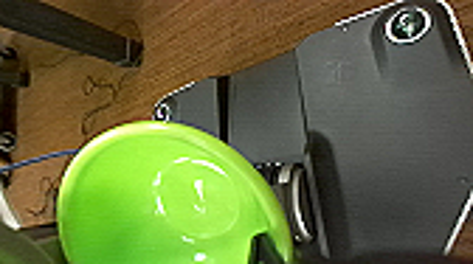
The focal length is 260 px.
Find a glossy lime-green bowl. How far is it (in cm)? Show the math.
Pixel: (167, 200)
Edges: (60, 192), (271, 192)
Size in the image = 271 - 60 = 211 px
True size ≈ 11.8 cm
Distance = focal length * true size / size in the image = 260 * 11.8 / 211 = 14.5 cm
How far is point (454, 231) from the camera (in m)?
0.318
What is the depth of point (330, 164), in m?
0.404
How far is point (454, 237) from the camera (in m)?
0.317
